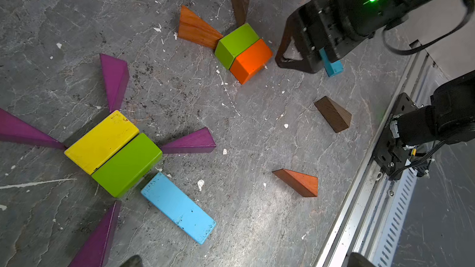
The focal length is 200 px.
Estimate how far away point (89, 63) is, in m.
0.23
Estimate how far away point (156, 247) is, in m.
0.22
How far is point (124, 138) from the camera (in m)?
0.21
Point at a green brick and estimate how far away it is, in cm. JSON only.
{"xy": [122, 171], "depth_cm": 19.9}
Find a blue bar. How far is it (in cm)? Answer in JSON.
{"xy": [161, 192], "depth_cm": 22.2}
